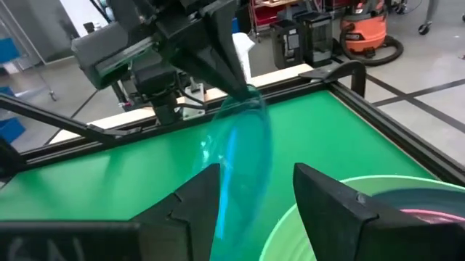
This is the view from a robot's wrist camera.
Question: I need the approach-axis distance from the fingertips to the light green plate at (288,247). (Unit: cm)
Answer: ~7.3 cm.

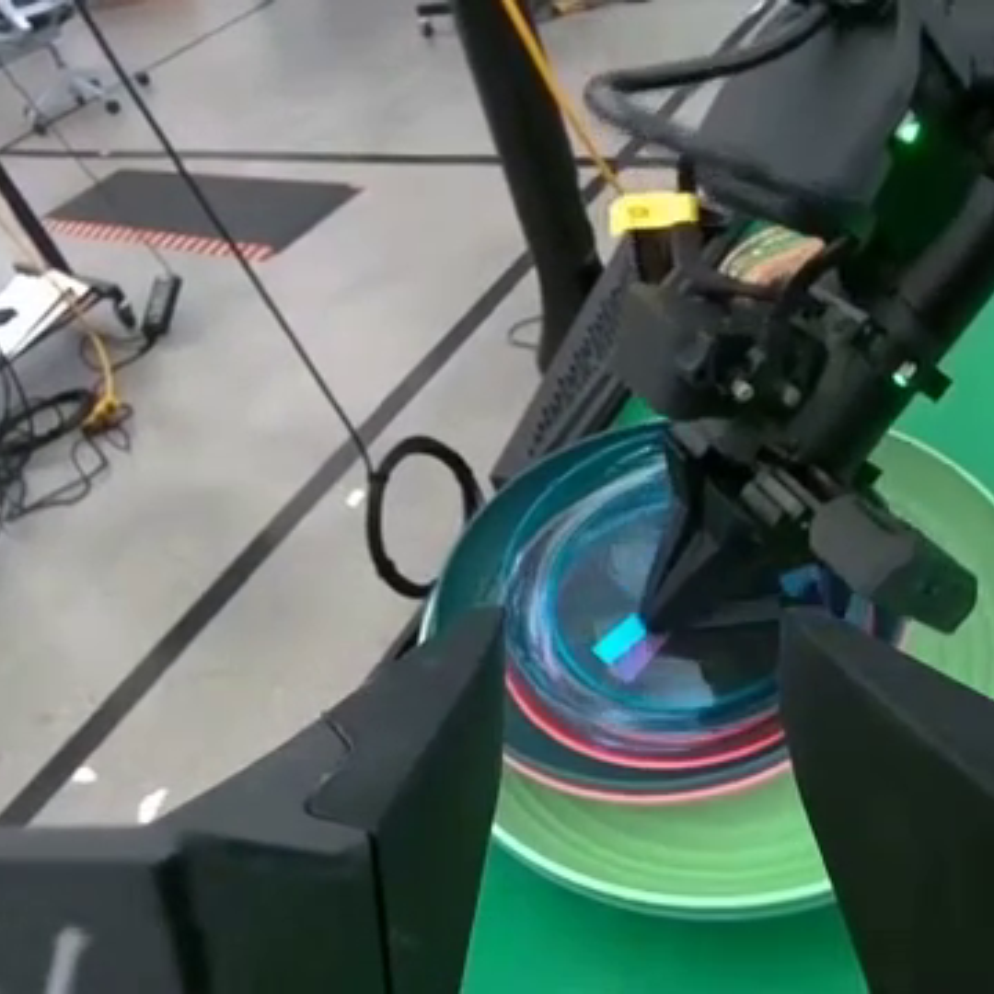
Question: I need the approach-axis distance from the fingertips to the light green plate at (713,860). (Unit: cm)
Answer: ~14.0 cm.

